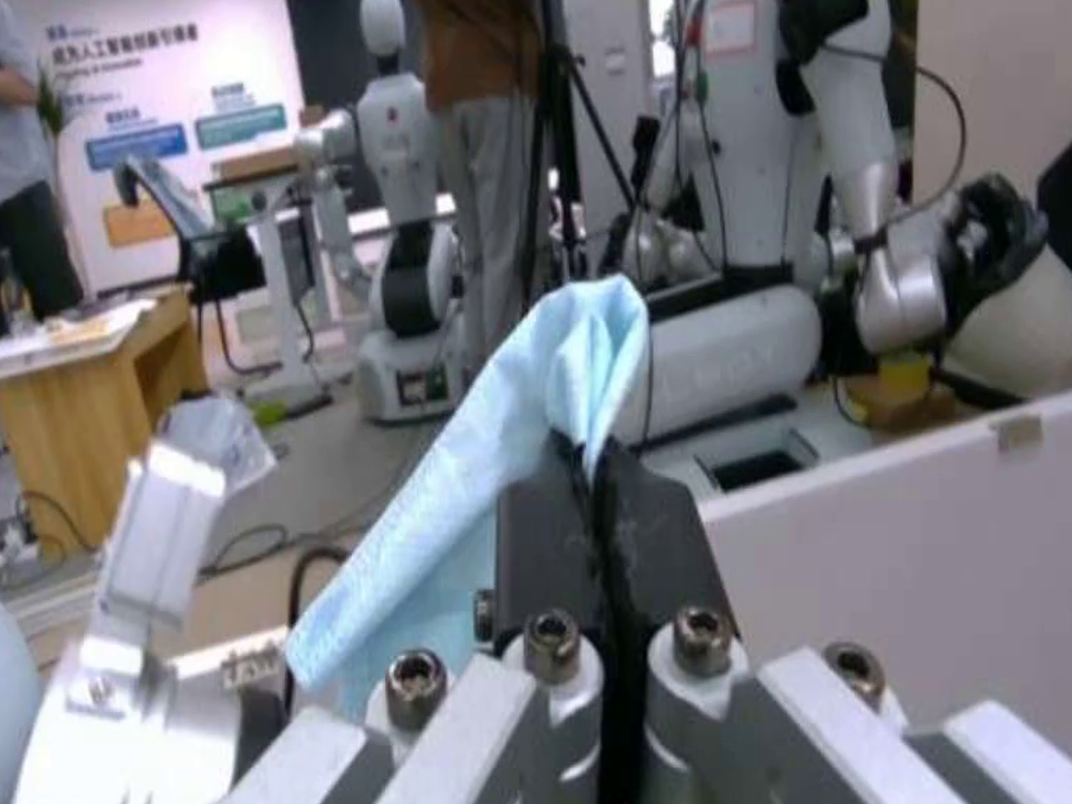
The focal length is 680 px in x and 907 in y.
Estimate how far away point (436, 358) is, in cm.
216.1
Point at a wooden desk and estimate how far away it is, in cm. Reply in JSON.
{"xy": [94, 384], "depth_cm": 171.3}
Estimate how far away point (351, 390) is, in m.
2.689
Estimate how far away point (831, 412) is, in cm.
119.4
